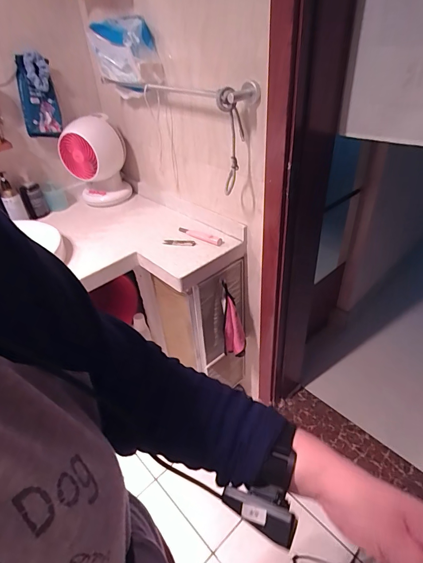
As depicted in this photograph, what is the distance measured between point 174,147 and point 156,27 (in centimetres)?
29.8

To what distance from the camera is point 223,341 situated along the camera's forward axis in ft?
3.886

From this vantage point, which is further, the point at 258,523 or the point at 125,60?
the point at 125,60

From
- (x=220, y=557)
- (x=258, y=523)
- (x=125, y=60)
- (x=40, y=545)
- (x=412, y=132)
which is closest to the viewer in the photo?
(x=40, y=545)

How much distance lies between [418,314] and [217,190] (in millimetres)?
1305

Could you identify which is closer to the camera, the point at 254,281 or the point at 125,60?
the point at 125,60

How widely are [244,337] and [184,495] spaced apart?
556 mm

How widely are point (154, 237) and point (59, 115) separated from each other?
50.3cm

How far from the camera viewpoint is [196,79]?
2.967 feet

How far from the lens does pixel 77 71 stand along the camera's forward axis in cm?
109.6

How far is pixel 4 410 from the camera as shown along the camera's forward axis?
0.193 metres

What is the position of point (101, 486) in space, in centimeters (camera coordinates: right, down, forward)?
(-7.0, 13.1, 22.3)

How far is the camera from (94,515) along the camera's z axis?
0.212m

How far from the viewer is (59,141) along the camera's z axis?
113.3cm

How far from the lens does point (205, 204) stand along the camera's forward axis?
108.8cm

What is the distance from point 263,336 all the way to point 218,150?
0.614 m

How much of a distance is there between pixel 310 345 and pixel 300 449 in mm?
1469

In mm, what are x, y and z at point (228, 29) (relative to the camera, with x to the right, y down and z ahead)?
(37, -555, 766)

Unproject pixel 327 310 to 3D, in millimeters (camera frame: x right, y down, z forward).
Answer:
(564, 141, 1698)

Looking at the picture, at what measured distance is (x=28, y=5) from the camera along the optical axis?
0.957m

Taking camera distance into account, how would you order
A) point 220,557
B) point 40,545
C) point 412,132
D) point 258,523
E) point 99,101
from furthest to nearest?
point 99,101
point 220,557
point 412,132
point 258,523
point 40,545

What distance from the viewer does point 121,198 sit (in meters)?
1.236
